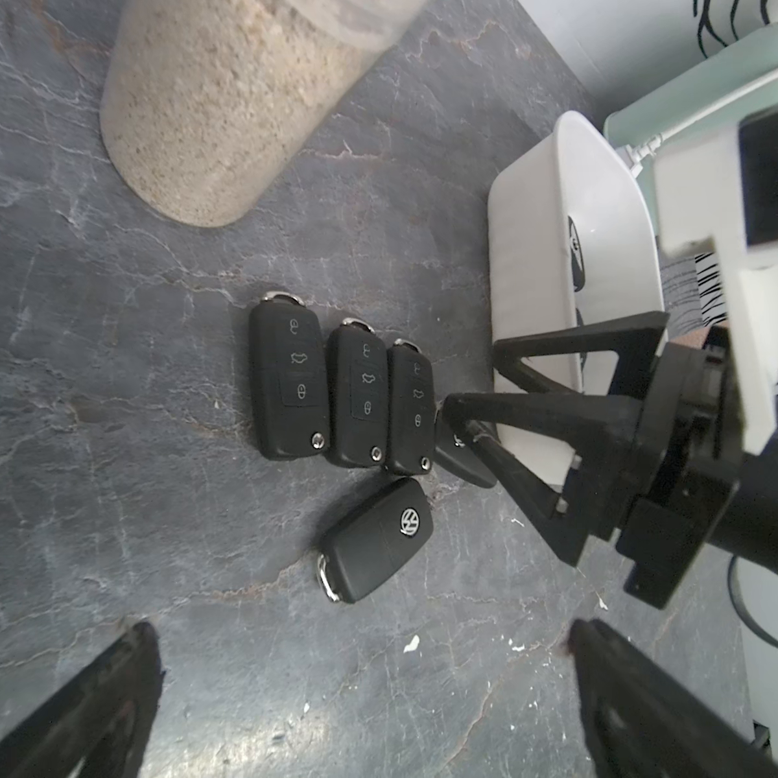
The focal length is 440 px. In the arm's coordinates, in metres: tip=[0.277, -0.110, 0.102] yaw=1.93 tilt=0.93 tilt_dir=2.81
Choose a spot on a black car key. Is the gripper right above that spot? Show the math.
Black car key: pixel (285, 333)
Spot straight below the gripper: (203, 574)
Offset right in the picture: about 0.022 m
Offset up in the picture: about 0.090 m
Picture right, in the arm's axes = (cos(yaw), sin(yaw)) = (cos(1.93), sin(1.93)) = (-0.352, 0.936)
Picture up, in the arm's axes = (-sin(yaw), cos(yaw)) = (-0.936, -0.352)
Move = offset right * picture right + offset up * picture up = 0.022 * (-0.352, 0.936) + 0.090 * (-0.936, -0.352) = (-0.092, -0.011) m
Target = tip + move = (0.277, -0.110) + (-0.092, -0.011) = (0.185, -0.121) m
Length of the move = sqrt((-0.092)^2 + (-0.011)^2) = 0.093 m
Lined up (within 0.02 m)? 0.093 >= 0.02, so no
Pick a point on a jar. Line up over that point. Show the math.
Jar: pixel (229, 76)
Spot straight below the gripper: (203, 574)
Offset right in the picture: about -0.031 m (as if seen from straight overhead; perspective puts the point's pixel right of the landing spot)
Offset up in the picture: about 0.130 m
Picture right, in the arm's axes = (cos(yaw), sin(yaw)) = (cos(1.93), sin(1.93)) = (-0.352, 0.936)
Picture up, in the arm's axes = (-sin(yaw), cos(yaw)) = (-0.936, -0.352)
Move = offset right * picture right + offset up * picture up = -0.031 * (-0.352, 0.936) + 0.130 * (-0.936, -0.352) = (-0.111, -0.075) m
Target = tip + move = (0.277, -0.110) + (-0.111, -0.075) = (0.166, -0.185) m
Length of the move = sqrt((-0.111)^2 + (-0.075)^2) = 0.134 m
Lined up to begin with (within 0.02 m)? 0.134 >= 0.02, so no
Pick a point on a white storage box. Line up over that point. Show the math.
White storage box: pixel (566, 228)
Spot straight below the gripper: (203, 574)
Offset right in the picture: about 0.183 m
Offset up in the picture: about 0.175 m
Picture right, in the arm's axes = (cos(yaw), sin(yaw)) = (cos(1.93), sin(1.93)) = (-0.352, 0.936)
Picture up, in the arm's axes = (-sin(yaw), cos(yaw)) = (-0.936, -0.352)
Move = offset right * picture right + offset up * picture up = 0.183 * (-0.352, 0.936) + 0.175 * (-0.936, -0.352) = (-0.228, 0.110) m
Target = tip + move = (0.277, -0.110) + (-0.228, 0.110) = (0.049, 0.000) m
Length of the move = sqrt((-0.228)^2 + 0.110^2) = 0.253 m
Lined up to begin with (within 0.02 m)? 0.253 >= 0.02, so no
